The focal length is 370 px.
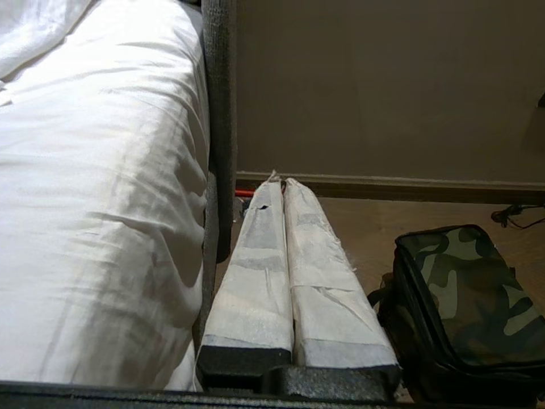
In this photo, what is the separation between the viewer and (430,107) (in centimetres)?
93.0

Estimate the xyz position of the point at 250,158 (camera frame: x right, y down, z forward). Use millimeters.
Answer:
(-63, -127, 1027)

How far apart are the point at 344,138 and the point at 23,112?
0.793 m

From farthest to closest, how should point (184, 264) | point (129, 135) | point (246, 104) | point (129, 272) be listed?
point (246, 104), point (184, 264), point (129, 135), point (129, 272)

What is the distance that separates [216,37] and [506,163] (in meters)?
0.906

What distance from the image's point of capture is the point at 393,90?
2.936ft

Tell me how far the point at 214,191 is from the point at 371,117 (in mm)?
485

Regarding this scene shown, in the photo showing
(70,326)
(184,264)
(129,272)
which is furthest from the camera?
(184,264)

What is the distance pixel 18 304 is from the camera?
19.2cm

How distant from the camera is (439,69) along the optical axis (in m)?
0.861

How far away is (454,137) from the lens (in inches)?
39.09

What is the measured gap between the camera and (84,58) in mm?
405

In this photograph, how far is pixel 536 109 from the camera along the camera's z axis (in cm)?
94.0

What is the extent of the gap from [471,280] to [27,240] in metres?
0.740

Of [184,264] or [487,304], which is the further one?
[487,304]

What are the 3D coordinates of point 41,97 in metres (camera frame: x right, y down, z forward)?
(-0.224, -0.103, 0.340)

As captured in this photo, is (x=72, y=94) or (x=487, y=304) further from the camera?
(x=487, y=304)

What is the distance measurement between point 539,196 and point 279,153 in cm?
78.0

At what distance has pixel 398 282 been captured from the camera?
2.572ft

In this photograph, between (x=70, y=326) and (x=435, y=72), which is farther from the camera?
(x=435, y=72)

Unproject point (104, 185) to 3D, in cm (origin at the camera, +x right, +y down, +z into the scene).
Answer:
(-12.8, -1.4, 27.0)

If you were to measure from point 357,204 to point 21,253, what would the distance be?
3.200 ft

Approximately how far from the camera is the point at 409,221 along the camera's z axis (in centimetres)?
106.9
